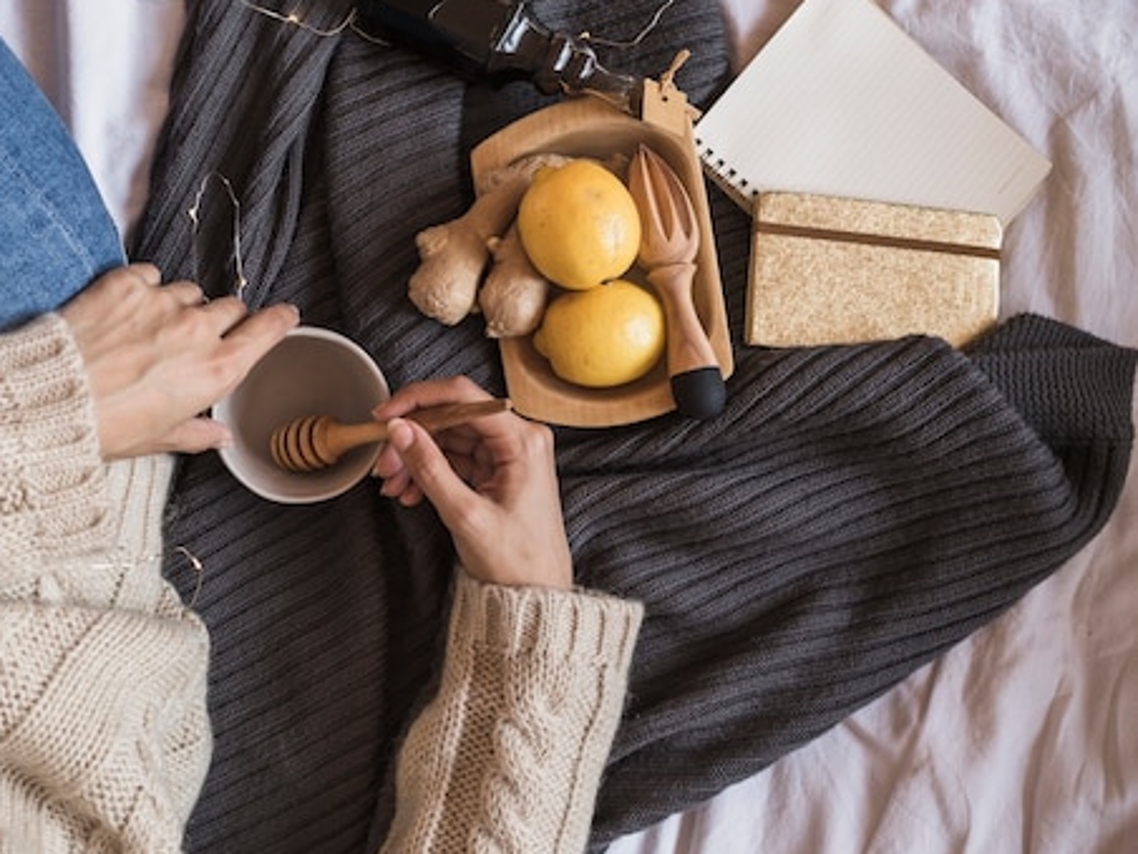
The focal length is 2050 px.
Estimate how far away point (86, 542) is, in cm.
98.0
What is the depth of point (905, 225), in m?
1.10
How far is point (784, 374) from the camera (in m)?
1.07
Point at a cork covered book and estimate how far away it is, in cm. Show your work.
Location: (869, 270)
Endpoints: (751, 270), (998, 273)
Size in pixels = √((998 − 751)² + (273 − 270)²) = 247 px
Real size ≈ 13.2 cm
Depth = focal length × real size ÷ size in pixels = 2050 × 13.2 ÷ 247 = 109.6 cm
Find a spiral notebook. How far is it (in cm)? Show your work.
Location: (862, 119)
Endpoints: (728, 86), (1048, 165)
Size in pixels = √((1048 − 728)² + (165 − 86)²) = 330 px
Real size ≈ 18.0 cm
Depth = focal length × real size ÷ size in pixels = 2050 × 18.0 ÷ 330 = 111.8 cm
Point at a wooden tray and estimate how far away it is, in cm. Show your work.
Location: (608, 142)
Endpoints: (605, 427), (613, 107)
Size in pixels = √((613 − 605)² + (427 − 107)²) = 320 px
Real size ≈ 17.0 cm
Depth = focal length × real size ÷ size in pixels = 2050 × 17.0 ÷ 320 = 108.9 cm
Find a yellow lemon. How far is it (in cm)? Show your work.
Location: (602, 333)
Endpoints: (537, 346), (663, 323)
Size in pixels = √((663 − 537)² + (346 − 323)²) = 128 px
Real size ≈ 6.6 cm
Depth = focal length × real size ÷ size in pixels = 2050 × 6.6 ÷ 128 = 105.7 cm
